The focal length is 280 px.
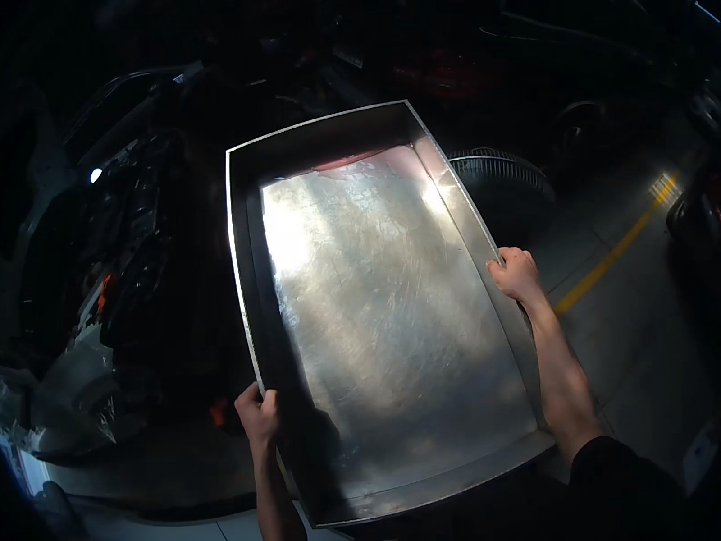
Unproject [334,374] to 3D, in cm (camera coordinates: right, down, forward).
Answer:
(-5.1, 19.6, 50.0)

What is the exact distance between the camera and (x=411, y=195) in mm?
611

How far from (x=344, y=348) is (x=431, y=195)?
1.270ft

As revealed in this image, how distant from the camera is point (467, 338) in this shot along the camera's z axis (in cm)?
48.9

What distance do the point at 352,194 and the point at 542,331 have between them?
476 millimetres

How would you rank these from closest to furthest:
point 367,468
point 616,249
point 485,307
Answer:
point 367,468 < point 485,307 < point 616,249

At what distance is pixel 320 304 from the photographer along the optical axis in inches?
21.70

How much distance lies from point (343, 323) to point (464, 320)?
23.4 cm

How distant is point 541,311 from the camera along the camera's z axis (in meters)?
0.342

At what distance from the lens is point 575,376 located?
0.291m

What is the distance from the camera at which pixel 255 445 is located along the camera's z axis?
349 millimetres

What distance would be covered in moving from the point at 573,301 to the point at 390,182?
56.10 inches

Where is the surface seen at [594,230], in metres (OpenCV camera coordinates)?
(1.587, -0.269, 1.383)

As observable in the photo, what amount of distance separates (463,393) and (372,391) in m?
0.169

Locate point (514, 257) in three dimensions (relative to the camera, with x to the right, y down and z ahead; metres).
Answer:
(0.243, -0.019, 0.392)

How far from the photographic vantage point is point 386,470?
0.415 meters

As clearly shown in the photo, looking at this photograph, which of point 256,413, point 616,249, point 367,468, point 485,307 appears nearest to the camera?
point 256,413

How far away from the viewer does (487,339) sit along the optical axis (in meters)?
0.481

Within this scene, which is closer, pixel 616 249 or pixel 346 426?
pixel 346 426

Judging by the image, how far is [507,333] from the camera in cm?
46.9

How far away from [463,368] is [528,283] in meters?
0.205

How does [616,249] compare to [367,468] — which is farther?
[616,249]
